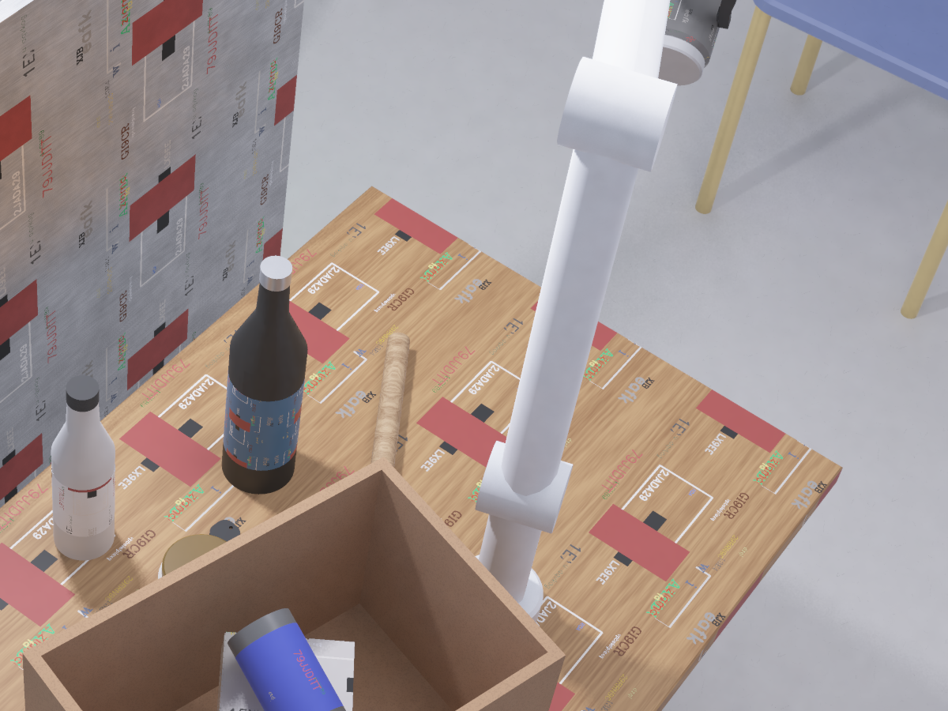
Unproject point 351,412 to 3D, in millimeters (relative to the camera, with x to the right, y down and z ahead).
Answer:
(-131, 62, 2221)

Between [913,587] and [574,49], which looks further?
[574,49]

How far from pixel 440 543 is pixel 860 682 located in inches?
46.45

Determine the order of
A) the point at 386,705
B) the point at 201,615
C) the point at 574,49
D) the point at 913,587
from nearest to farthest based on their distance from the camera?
the point at 201,615, the point at 386,705, the point at 913,587, the point at 574,49

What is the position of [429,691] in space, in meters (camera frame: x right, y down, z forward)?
(-0.043, 0.325, 2.001)

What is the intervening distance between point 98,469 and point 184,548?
4.44 inches

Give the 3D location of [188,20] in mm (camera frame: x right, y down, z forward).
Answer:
(-298, -349, 2154)

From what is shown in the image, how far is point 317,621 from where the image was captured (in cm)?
202.1

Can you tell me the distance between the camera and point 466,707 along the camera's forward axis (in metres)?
1.74

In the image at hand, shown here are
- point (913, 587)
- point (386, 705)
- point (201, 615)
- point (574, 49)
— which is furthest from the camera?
point (574, 49)

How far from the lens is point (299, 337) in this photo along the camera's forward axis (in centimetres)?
200.2

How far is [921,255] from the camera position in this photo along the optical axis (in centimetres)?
344.3

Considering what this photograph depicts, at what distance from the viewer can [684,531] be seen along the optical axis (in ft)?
7.14

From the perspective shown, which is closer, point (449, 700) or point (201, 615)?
point (201, 615)

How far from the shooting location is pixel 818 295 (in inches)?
131.80

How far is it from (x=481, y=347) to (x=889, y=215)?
139.7 centimetres

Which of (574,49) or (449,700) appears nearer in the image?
(449,700)

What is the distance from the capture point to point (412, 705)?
6.521 feet

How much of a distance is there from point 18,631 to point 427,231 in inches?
27.82

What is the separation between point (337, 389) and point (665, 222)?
1.29 metres

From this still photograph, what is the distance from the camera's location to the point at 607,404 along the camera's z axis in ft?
7.47

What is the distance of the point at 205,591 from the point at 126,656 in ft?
0.29

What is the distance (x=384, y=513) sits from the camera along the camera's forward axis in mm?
1929
